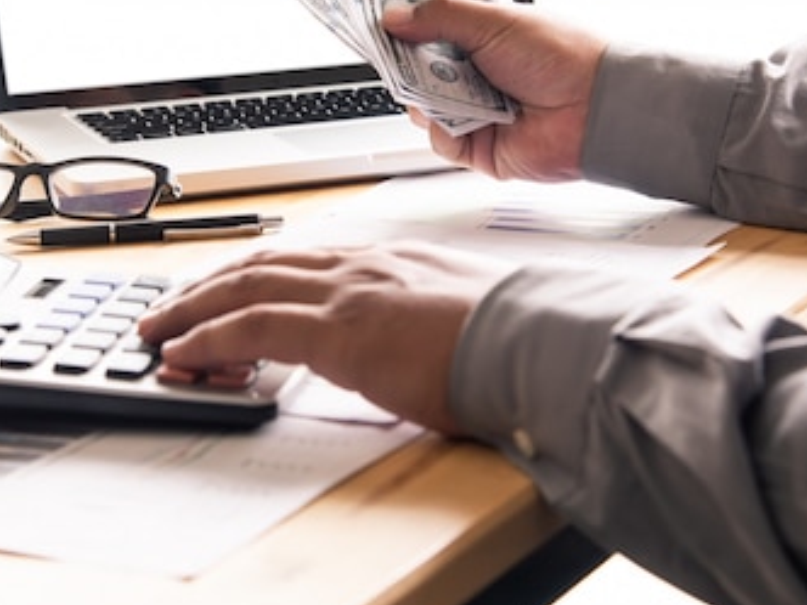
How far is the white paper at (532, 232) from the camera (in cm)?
119.3
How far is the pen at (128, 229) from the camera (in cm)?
117.8
